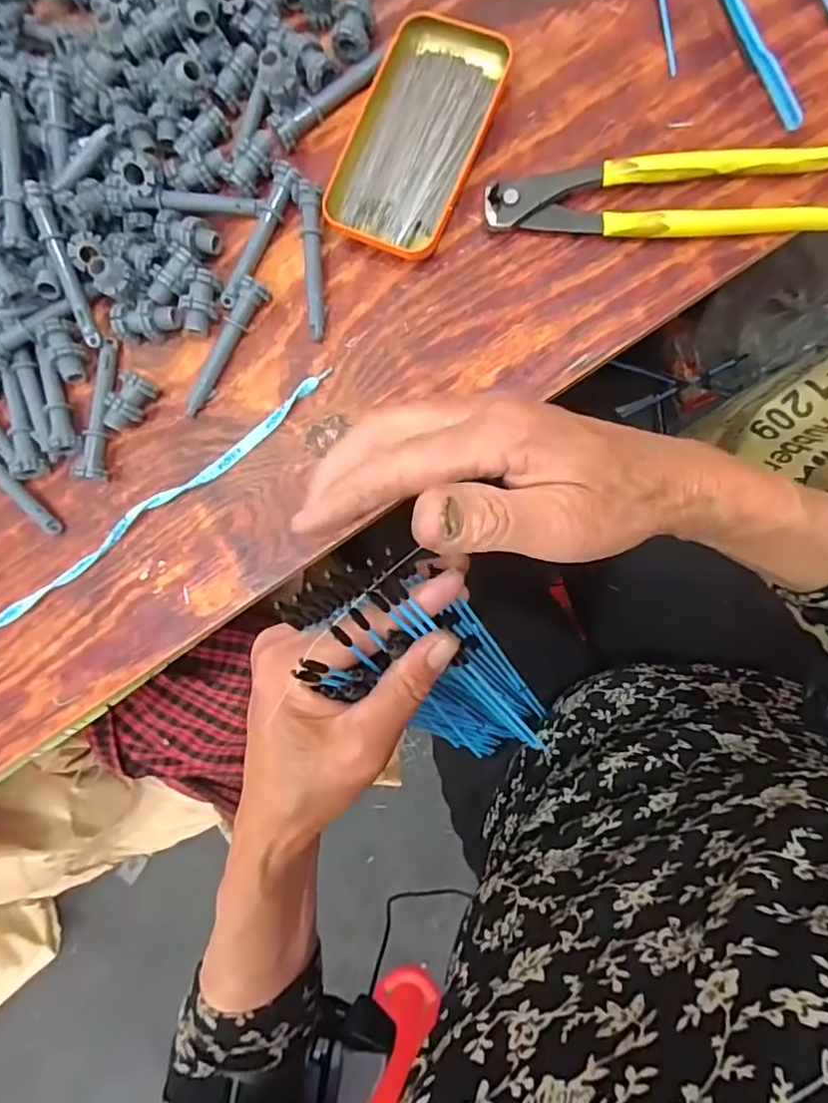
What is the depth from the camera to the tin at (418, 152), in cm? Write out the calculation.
Edges: (465, 21), (368, 246)
Real size parallel to the image plane ≈ 15.2 cm
Size in pixels = √((465 − 368)² + (246 − 21)²) = 245 px
Focal length ≈ 590 px
Distance from the camera = focal length × real size / size in pixels = 590 × 15.2 / 245 = 36.6 cm
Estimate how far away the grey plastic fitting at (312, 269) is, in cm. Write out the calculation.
Edges: (306, 179), (313, 340)
Real size parallel to the image plane ≈ 10.2 cm
Size in pixels = √((313 − 306)² + (340 − 179)²) = 161 px
Distance from the camera = focal length × real size / size in pixels = 590 × 10.2 / 161 = 37.4 cm
